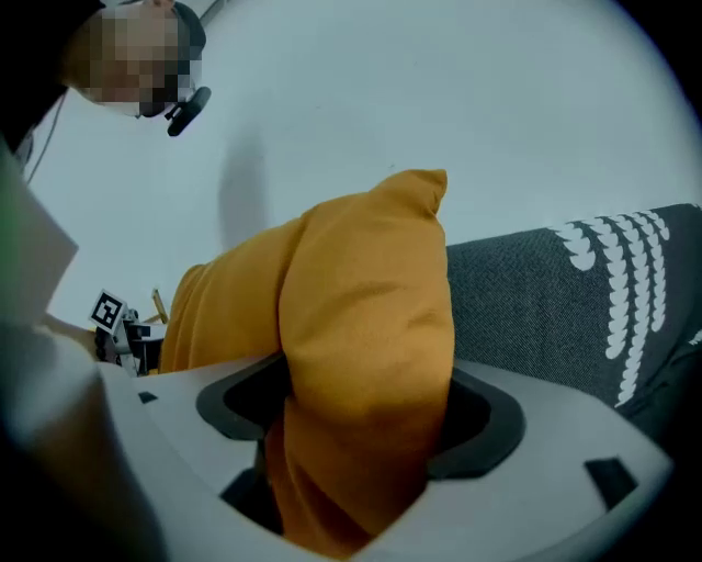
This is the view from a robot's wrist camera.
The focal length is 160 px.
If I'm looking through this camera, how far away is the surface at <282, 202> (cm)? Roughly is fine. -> Looks like 28 centimetres.
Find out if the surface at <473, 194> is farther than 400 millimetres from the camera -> No.
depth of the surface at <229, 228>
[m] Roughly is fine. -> It's about 0.36 metres away.
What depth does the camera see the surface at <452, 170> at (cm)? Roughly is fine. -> About 17 centimetres.
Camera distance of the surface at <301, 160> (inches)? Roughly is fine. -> It's 9 inches away.
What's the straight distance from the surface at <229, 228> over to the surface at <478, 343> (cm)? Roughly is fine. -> About 53 centimetres, straight-line.
